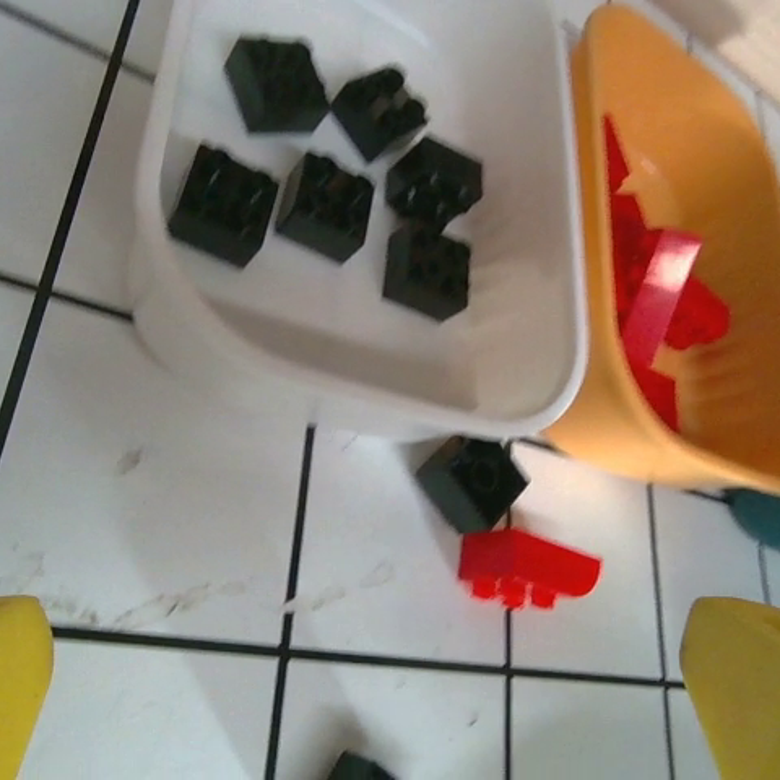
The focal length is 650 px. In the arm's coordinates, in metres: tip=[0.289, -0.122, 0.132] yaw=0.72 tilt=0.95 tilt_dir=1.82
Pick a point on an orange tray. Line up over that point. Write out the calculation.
Orange tray: pixel (748, 342)
Where the gripper would land: (138, 626)
Gap right in the image ≈ 0.304 m
Gap up in the image ≈ 0.150 m
Image right, in the arm's axes = (cos(yaw), sin(yaw)) = (cos(0.72), sin(0.72)) = (0.752, 0.659)
Image up, in the arm's axes = (-sin(yaw), cos(yaw)) = (-0.659, 0.752)
Move = gap right × image right + gap up × image up = 0.304 × (0.752, 0.659) + 0.150 × (-0.659, 0.752) = (0.130, 0.313) m
New position = tip + move = (0.289, -0.122) + (0.130, 0.313) = (0.419, 0.191) m
Distance to move = √(0.130² + 0.313²) = 0.339 m
Lined up before moving (within 0.02 m)? 0.339 ≥ 0.02, so no
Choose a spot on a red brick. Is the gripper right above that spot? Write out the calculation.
Red brick: pixel (527, 567)
Where the gripper would land: (138, 626)
Gap right in the image ≈ 0.129 m
Gap up in the image ≈ 0.021 m
Image right, in the arm's axes = (cos(yaw), sin(yaw)) = (cos(0.72), sin(0.72)) = (0.752, 0.659)
Image up, in the arm's axes = (-sin(yaw), cos(yaw)) = (-0.659, 0.752)
Move = gap right × image right + gap up × image up = 0.129 × (0.752, 0.659) + 0.021 × (-0.659, 0.752) = (0.083, 0.101) m
New position = tip + move = (0.289, -0.122) + (0.083, 0.101) = (0.372, -0.021) m
Distance to move = √(0.083² + 0.101²) = 0.131 m
Lined up (within 0.02 m)? 0.131 ≥ 0.02, so no
